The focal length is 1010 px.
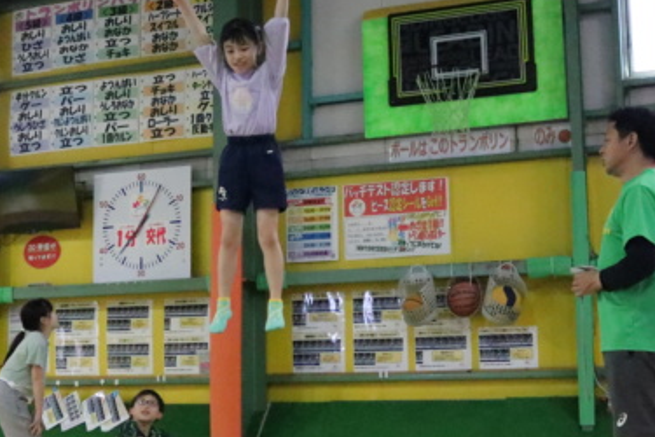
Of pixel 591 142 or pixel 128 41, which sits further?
pixel 128 41

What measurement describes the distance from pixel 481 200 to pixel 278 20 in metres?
3.24

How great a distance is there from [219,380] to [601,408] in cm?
266

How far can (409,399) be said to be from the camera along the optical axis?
24.0 feet

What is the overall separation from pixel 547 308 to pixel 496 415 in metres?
0.82

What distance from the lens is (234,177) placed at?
467 centimetres

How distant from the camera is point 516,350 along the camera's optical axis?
23.4 ft

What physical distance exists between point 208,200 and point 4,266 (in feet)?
6.69

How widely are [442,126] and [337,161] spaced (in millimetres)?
853

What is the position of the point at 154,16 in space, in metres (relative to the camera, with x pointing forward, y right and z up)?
(8.35, -1.44, 1.67)

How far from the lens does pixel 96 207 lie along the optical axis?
829 centimetres

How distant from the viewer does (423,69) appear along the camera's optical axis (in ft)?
24.6

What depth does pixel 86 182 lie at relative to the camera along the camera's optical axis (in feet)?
27.4

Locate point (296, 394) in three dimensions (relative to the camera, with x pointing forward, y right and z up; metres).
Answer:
(7.59, -0.24, -1.33)

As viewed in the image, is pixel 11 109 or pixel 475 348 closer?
pixel 475 348

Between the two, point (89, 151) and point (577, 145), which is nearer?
point (577, 145)

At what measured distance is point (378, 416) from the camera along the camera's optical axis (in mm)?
7228

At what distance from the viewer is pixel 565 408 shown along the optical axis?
6877 millimetres

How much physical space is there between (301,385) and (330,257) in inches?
39.1

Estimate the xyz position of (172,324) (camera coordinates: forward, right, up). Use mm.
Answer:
(7976, -1245, -846)

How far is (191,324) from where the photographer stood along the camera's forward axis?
7.92 meters
